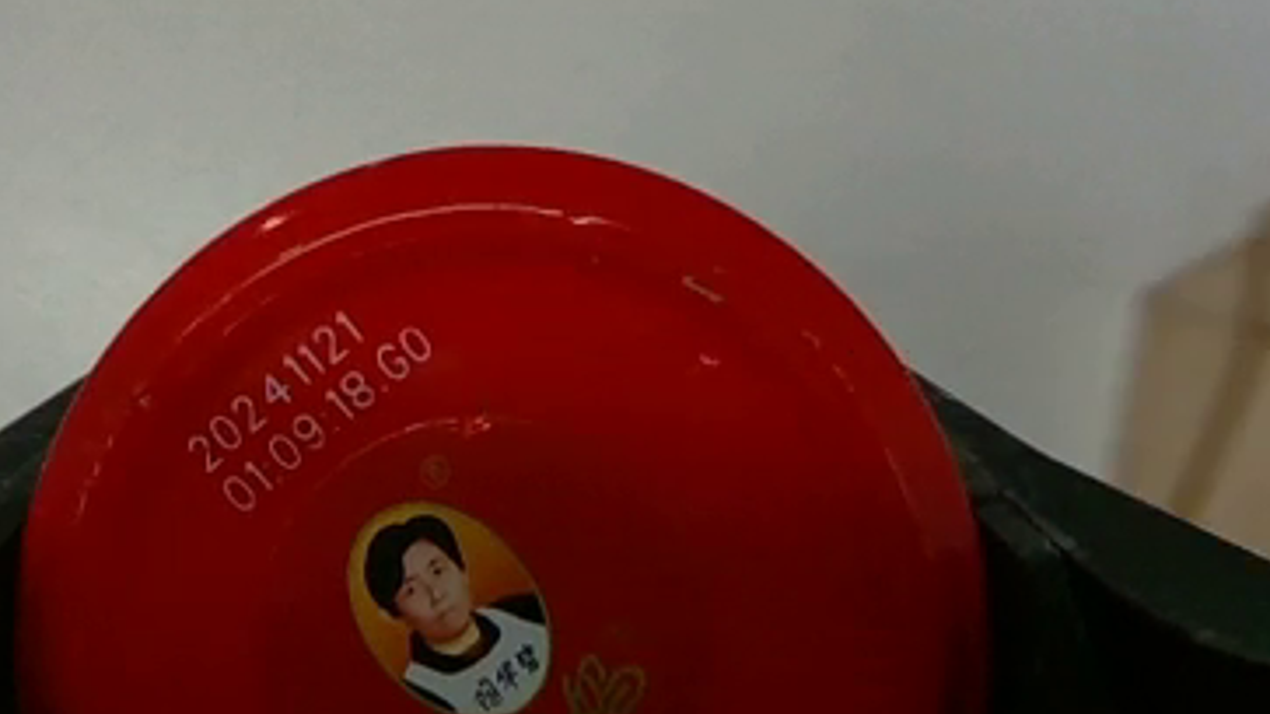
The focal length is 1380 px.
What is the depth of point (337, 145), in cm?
33.7
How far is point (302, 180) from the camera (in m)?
0.34
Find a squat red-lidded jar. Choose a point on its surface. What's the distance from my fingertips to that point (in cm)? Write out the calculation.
Where the fingertips would meet: at (506, 370), depth ~ 14.9 cm
Squat red-lidded jar: at (505, 582), depth ~ 8.8 cm
Forward = object depth - fingertip depth = 8.8 - 14.9 = -6.1 cm
Right of the fingertips ~ 0.0 cm
Down from the fingertips ~ 0.5 cm
Total distance = sqrt(forward**2 + right**2 + down**2) = sqrt((-6.1)**2 + 0.0**2 + 0.5**2) = 6.1 cm
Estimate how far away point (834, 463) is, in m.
0.09
